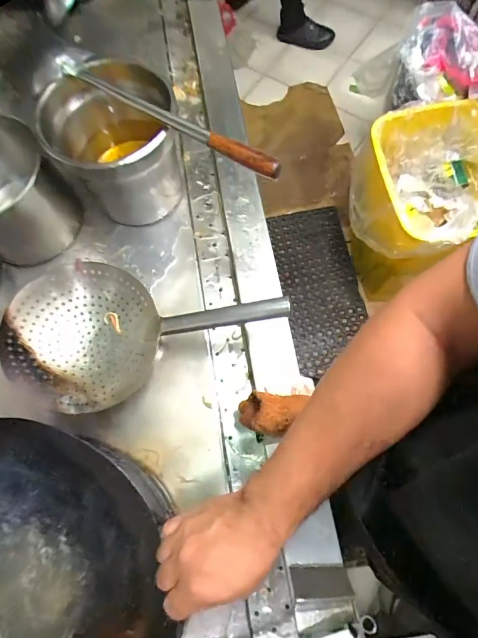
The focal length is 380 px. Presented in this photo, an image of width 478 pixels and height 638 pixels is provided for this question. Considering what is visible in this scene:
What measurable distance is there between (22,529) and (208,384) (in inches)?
13.86

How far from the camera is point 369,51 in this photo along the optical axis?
214.8cm

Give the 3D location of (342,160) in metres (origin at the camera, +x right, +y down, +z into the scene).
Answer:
(0.497, -0.763, 1.815)

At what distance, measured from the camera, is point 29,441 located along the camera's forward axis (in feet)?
1.836

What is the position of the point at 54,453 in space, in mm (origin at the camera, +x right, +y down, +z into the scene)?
(-276, 202, 565)

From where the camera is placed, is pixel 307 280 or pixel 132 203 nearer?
pixel 132 203

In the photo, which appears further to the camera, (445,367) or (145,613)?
(145,613)

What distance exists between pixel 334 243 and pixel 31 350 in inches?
52.33

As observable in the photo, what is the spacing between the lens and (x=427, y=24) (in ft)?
4.212

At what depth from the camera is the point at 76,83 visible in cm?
66.9

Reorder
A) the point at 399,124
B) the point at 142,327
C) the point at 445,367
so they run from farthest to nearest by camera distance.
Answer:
1. the point at 399,124
2. the point at 142,327
3. the point at 445,367

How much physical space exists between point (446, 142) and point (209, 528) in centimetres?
127.9

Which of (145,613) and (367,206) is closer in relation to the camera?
(145,613)

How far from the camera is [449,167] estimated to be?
1172 millimetres

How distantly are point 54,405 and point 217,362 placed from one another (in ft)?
0.930

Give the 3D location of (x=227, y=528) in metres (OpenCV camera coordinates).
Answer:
(-0.011, 0.195, 0.351)

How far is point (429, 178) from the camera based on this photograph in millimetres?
1133

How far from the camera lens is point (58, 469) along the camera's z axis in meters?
0.567

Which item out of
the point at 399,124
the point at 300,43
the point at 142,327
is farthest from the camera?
the point at 300,43

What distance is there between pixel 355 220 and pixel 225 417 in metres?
0.830

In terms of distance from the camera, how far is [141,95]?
2.316 ft

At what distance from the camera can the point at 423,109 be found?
44.63 inches

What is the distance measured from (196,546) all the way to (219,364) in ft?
1.224
